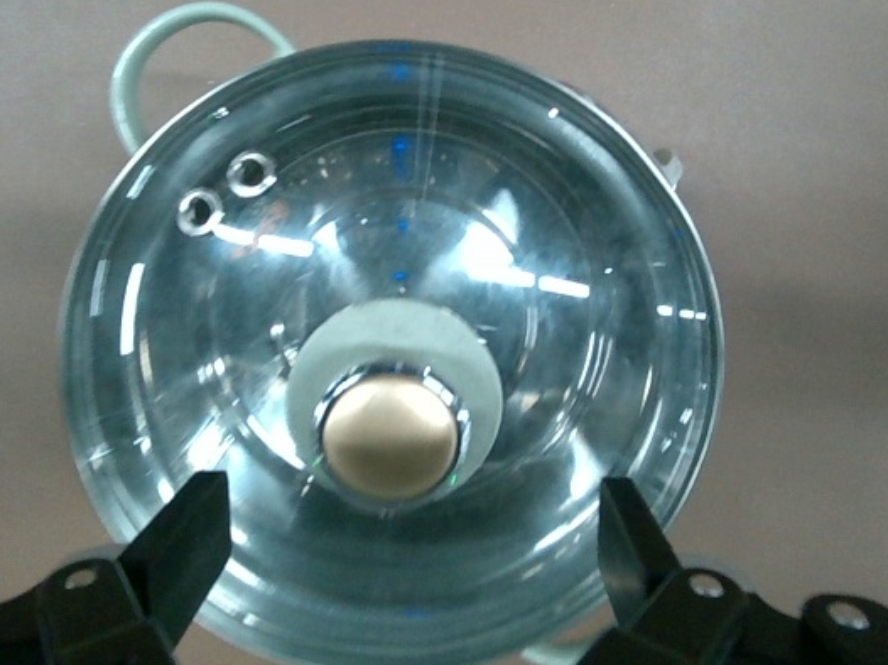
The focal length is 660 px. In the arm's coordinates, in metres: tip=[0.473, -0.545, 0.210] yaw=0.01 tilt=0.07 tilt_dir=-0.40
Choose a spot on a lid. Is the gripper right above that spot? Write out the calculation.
Lid: at (392, 360)
Spot straight below the gripper: (414, 482)
Error right in the image: about -0.006 m
Error up in the image: about 0.032 m
Image right, in the arm's axes = (cos(yaw), sin(yaw)) = (cos(0.01), sin(0.01)) = (1.000, 0.010)
Image up, in the arm's axes = (-sin(yaw), cos(yaw)) = (-0.010, 1.000)
Move = error right * image right + error up * image up = -0.006 * (1.000, 0.010) + 0.032 * (-0.010, 1.000) = (-0.006, 0.032) m
Target = tip + move = (0.473, -0.545) + (-0.006, 0.032) = (0.467, -0.513) m
Distance to move = sqrt((-0.006)^2 + 0.032^2) = 0.033 m
Lined up (within 0.02 m)? 0.033 >= 0.02, so no
